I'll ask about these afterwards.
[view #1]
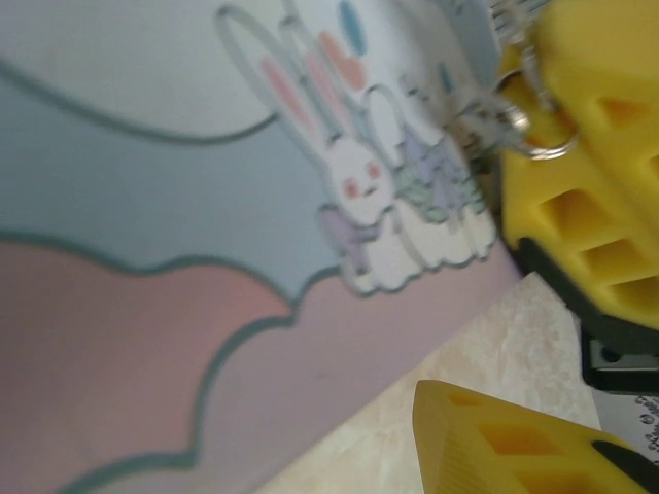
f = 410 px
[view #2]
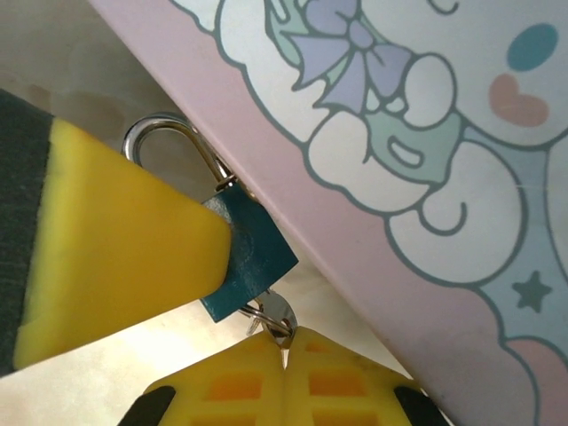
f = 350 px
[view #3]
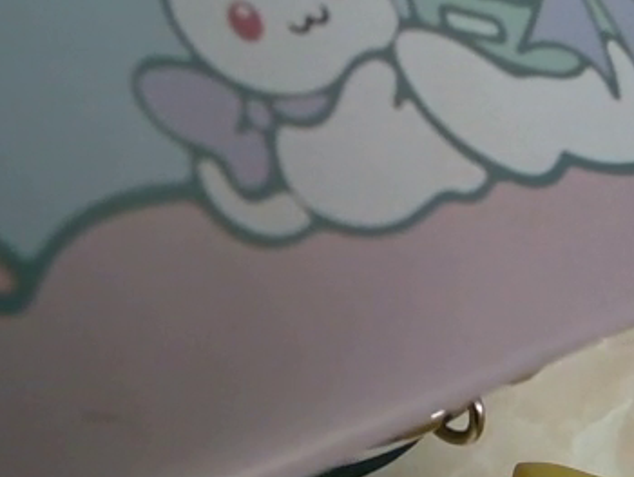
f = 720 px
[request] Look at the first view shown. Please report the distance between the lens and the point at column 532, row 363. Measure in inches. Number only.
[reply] 13.4
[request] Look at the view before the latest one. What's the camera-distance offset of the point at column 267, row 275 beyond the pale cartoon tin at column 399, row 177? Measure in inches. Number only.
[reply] 1.1
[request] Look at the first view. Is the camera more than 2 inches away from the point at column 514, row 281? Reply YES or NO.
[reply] YES
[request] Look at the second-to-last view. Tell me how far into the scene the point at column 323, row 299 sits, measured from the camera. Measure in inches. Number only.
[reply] 5.0
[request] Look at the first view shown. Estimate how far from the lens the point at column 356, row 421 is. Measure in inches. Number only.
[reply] 6.0
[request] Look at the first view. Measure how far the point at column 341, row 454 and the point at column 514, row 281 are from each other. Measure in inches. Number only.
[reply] 3.6
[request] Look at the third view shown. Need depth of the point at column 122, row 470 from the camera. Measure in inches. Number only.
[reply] 1.8
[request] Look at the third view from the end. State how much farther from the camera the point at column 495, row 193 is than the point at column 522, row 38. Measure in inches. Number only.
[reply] 0.9
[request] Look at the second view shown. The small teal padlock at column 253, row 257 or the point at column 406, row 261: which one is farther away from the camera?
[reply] small teal padlock at column 253, row 257
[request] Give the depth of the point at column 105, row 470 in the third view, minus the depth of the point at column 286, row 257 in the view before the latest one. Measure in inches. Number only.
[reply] -1.4
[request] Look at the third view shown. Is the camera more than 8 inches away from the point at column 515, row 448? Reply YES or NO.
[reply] NO
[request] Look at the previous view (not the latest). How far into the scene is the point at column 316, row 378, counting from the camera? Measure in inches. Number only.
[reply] 2.7
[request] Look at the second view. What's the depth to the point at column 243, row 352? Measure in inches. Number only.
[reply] 3.0
